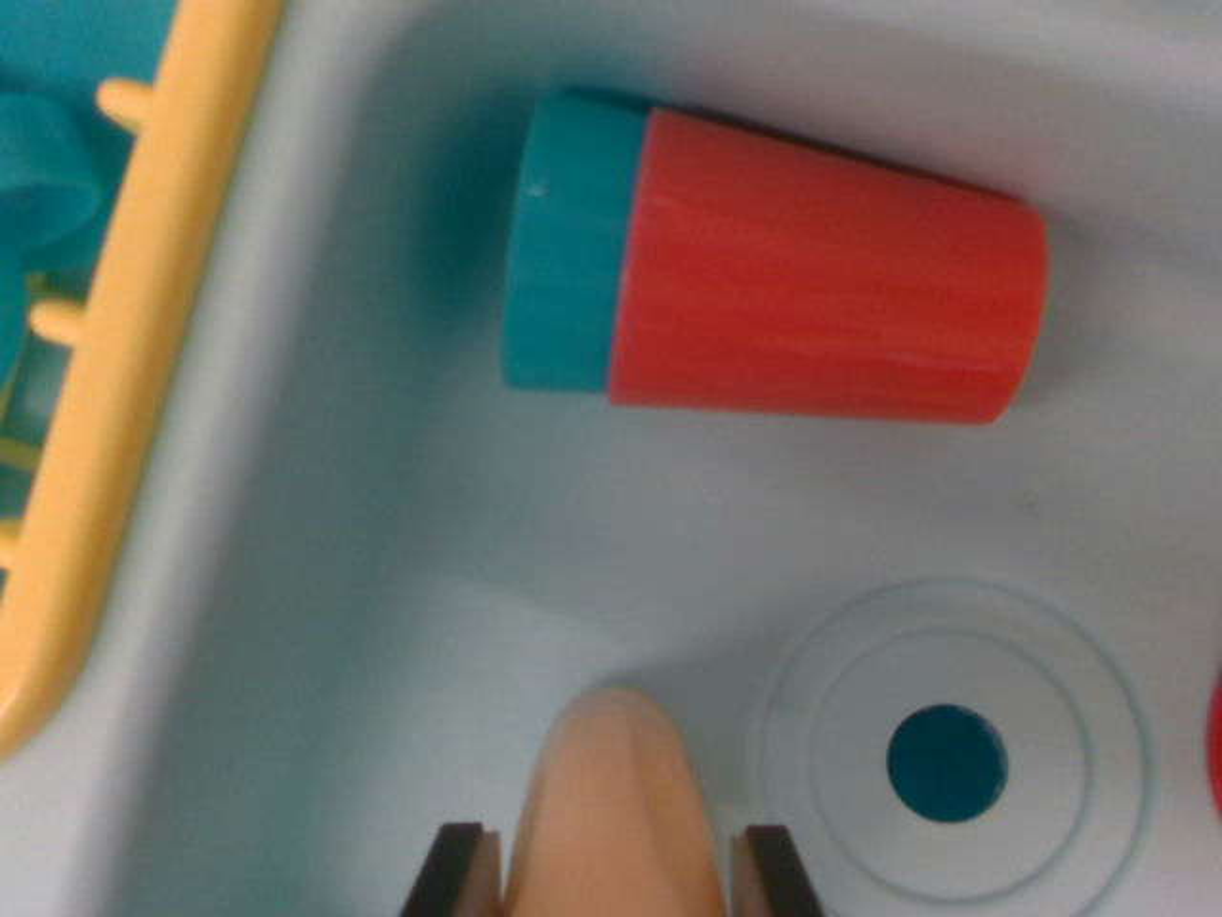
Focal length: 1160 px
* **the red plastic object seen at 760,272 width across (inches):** 1.3
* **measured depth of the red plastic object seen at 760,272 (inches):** 5.9
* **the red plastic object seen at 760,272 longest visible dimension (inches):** 2.1
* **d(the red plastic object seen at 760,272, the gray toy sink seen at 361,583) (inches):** 3.0
